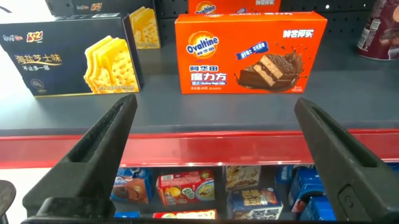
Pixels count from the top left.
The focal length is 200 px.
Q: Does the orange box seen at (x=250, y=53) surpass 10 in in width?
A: nope
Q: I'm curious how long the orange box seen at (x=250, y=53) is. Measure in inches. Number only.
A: 6.8
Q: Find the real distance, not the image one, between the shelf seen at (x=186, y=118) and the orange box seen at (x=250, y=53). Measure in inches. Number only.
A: 4.5
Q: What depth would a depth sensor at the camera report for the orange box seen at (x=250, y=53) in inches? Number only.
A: 10.0
